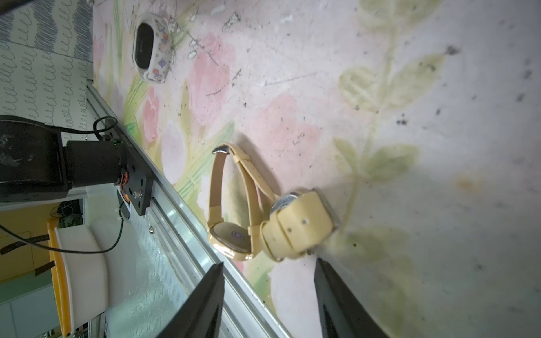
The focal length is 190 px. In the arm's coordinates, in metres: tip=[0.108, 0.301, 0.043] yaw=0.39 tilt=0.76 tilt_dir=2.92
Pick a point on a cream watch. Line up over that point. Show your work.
Cream watch: at (299, 231)
Going straight down, the gripper lands at: (302, 247)
Gap right in the image ≈ 0.026 m
Gap up in the image ≈ 0.032 m
Image right, in the arm's axes = (cos(yaw), sin(yaw)) = (cos(0.39), sin(0.39)) = (0.925, 0.380)
Image up, in the arm's axes = (-sin(yaw), cos(yaw)) = (-0.380, 0.925)
Move = gap right × image right + gap up × image up = 0.026 × (0.925, 0.380) + 0.032 × (-0.380, 0.925) = (0.012, 0.039) m
Goal = tip + move = (0.108, 0.301) + (0.012, 0.039) = (0.120, 0.340) m
Distance to move = √(0.012² + 0.039²) = 0.041 m
Lined up before the move (within 0.02 m)? 0.041 ≥ 0.02, so no
